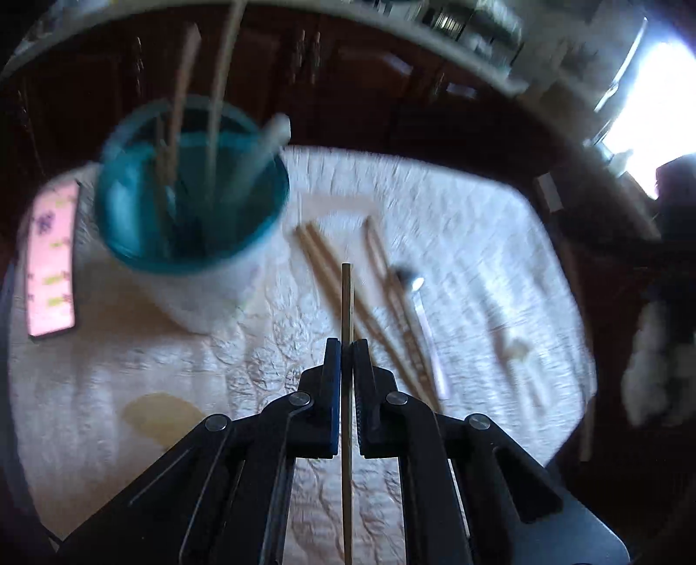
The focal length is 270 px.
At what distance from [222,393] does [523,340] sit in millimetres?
362

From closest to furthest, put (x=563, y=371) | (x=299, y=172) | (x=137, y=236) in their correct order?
(x=137, y=236)
(x=299, y=172)
(x=563, y=371)

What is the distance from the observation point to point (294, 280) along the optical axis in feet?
0.819

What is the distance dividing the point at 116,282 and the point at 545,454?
52.0cm

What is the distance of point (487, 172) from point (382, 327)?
1015mm

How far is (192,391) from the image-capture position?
16.8 cm

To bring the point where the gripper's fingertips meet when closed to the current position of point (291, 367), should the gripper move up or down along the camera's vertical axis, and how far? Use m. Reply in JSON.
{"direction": "down", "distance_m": 0.031}

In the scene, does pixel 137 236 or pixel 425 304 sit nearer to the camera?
pixel 137 236

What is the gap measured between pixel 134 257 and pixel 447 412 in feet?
0.882

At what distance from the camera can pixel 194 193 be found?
0.535 feet

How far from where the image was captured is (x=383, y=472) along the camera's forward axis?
176 mm

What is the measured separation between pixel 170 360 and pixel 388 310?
0.669 feet

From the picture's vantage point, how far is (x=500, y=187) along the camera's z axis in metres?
0.430

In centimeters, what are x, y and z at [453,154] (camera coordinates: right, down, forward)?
(44.2, -52.6, 93.3)

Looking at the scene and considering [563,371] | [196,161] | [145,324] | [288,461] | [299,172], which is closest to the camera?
[288,461]

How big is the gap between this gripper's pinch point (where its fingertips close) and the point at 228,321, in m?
0.110

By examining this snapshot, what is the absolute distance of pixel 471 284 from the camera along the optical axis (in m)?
0.327

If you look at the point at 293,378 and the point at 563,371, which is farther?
the point at 563,371

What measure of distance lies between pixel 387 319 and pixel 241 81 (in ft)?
2.141

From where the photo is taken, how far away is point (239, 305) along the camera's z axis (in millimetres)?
180

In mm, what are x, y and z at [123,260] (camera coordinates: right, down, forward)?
(-104, -12, 95)

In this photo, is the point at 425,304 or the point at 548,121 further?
the point at 548,121

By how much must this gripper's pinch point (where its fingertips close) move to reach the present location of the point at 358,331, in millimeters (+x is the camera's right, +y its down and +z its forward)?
(13, 8, 110)

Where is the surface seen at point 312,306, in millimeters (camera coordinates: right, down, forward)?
(-29, 20, 240)

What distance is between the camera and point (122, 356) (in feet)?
0.515

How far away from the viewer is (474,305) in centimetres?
30.9

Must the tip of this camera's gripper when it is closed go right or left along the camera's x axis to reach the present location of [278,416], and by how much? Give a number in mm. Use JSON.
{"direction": "left", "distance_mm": 19}
